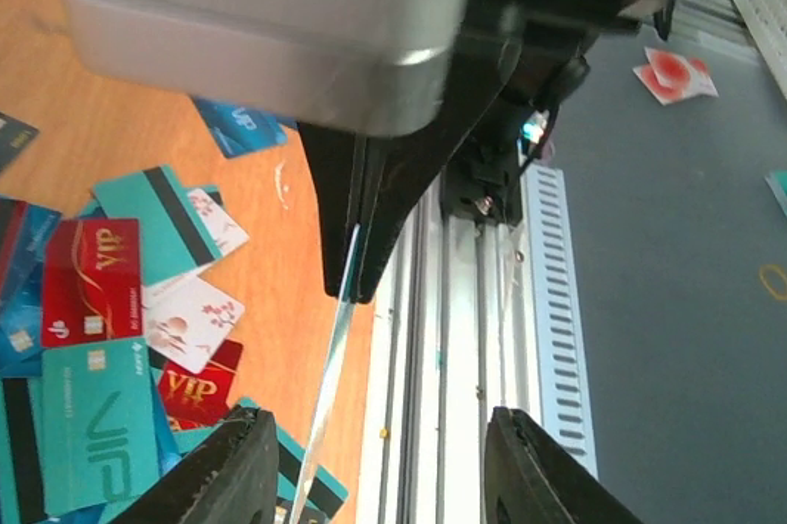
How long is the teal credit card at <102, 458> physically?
8.5 cm

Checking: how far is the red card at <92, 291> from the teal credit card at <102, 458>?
9.6 cm

